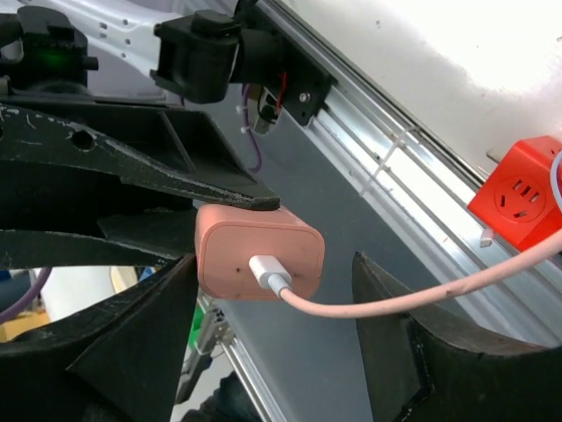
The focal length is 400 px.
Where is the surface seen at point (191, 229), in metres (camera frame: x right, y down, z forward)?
(-0.040, 0.008, 0.176)

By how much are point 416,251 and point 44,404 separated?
37.0 cm

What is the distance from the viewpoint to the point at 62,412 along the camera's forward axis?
0.205 ft

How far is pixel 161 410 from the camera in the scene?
4.15 inches

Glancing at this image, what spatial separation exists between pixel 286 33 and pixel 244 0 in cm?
9.7

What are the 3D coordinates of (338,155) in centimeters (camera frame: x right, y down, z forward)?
(6.5, -6.3, 44.5)

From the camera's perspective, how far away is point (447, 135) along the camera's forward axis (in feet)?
1.12

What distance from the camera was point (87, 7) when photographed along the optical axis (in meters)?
0.41

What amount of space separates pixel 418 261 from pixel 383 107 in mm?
157

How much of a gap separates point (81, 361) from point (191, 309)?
0.07m

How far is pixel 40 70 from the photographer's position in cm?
26.4

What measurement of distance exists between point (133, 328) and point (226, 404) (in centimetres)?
106.0

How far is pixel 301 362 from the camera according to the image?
576mm

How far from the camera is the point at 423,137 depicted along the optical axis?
0.36 metres

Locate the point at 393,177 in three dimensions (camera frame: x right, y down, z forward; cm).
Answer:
(11.3, -3.4, 39.2)

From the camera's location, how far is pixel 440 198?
0.36m

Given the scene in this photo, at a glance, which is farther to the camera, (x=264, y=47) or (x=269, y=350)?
(x=269, y=350)

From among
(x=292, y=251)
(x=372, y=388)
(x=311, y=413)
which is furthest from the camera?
(x=311, y=413)

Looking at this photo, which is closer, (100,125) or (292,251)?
(292,251)

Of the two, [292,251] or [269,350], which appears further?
[269,350]

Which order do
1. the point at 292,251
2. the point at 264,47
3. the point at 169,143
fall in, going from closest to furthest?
1. the point at 292,251
2. the point at 169,143
3. the point at 264,47

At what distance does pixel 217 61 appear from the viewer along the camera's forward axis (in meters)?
0.40

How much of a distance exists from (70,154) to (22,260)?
5.7 centimetres
